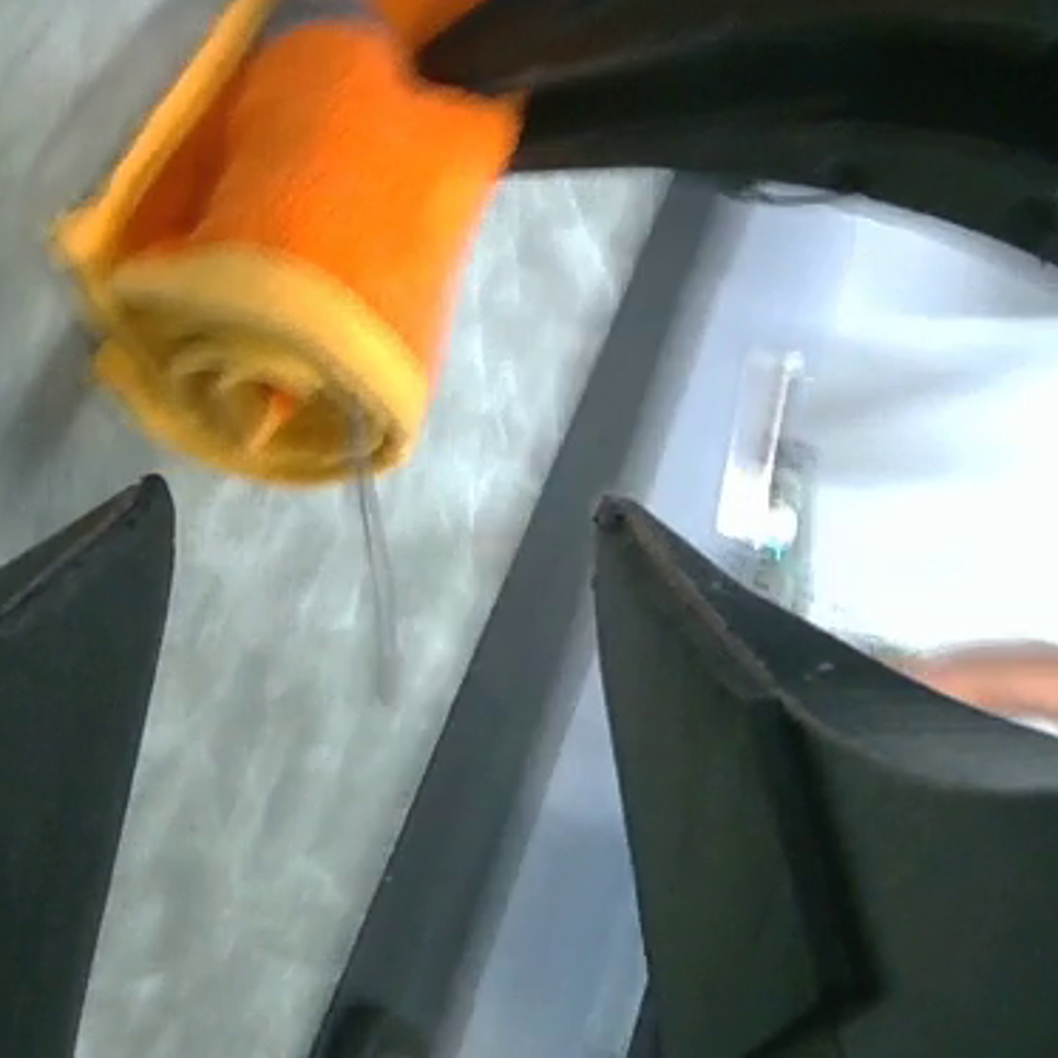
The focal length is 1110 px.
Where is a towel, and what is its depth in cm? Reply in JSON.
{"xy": [268, 251], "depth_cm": 16.5}
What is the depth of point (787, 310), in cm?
88.8
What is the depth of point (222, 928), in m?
0.264
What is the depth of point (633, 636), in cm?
11.9
